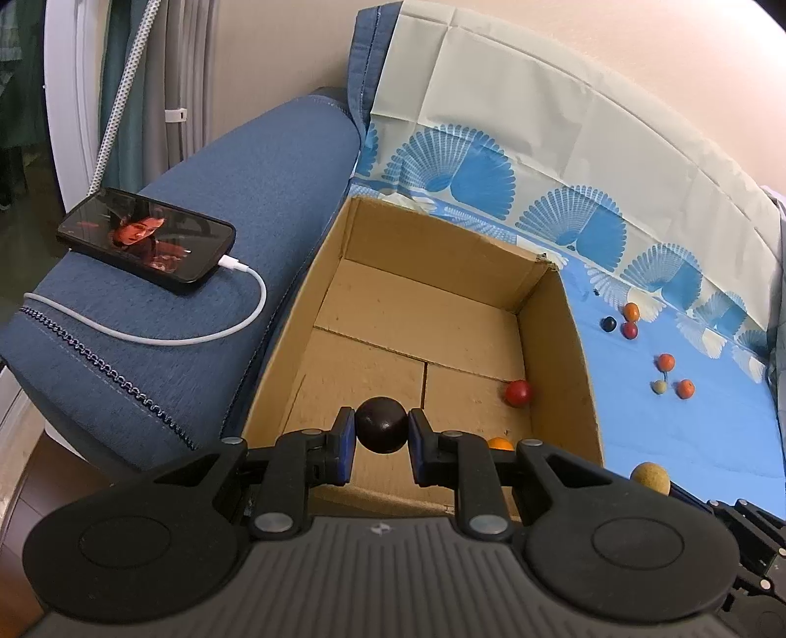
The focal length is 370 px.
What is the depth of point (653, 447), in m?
0.432
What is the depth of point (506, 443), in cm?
32.1
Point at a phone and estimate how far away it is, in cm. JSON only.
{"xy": [173, 247], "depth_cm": 23.5}
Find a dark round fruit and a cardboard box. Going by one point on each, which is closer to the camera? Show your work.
Dark round fruit: pixel (380, 417), depth: about 13.5 cm
Cardboard box: pixel (421, 311), depth: about 46.3 cm
Comparison: 13.5 < 46.3
Closer: dark round fruit
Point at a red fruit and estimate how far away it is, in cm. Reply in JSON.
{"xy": [519, 390], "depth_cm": 38.8}
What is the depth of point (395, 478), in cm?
31.2
